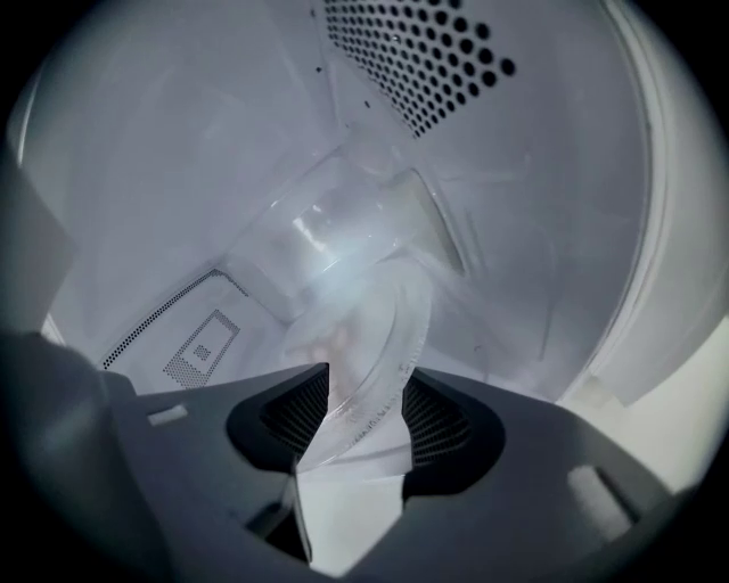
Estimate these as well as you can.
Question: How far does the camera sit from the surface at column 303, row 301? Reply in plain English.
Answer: Seen from the camera, the surface at column 303, row 301 lies at a depth of 32.4 centimetres.

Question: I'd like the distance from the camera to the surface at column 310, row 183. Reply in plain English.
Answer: The depth at the surface at column 310, row 183 is 24.3 centimetres.

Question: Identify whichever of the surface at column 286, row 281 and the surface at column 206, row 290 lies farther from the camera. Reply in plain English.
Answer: Looking at the surface at column 286, row 281 and the surface at column 206, row 290, the one further back is the surface at column 286, row 281.

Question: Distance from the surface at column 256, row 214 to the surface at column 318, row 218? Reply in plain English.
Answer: The distance from the surface at column 318, row 218 to the surface at column 256, row 214 is 10.4 centimetres.

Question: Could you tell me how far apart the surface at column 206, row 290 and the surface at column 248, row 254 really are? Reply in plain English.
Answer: Going straight from the surface at column 206, row 290 to the surface at column 248, row 254 covers 9.7 centimetres.

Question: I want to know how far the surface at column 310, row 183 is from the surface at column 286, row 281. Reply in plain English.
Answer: Between the surface at column 310, row 183 and the surface at column 286, row 281, the distance is 18.1 centimetres.

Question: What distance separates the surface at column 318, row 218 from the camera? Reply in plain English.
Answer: The surface at column 318, row 218 sits 27.7 centimetres from the camera.

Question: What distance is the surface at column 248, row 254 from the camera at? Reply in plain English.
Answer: From the viewpoint of this photo, the surface at column 248, row 254 is 27.8 centimetres away.

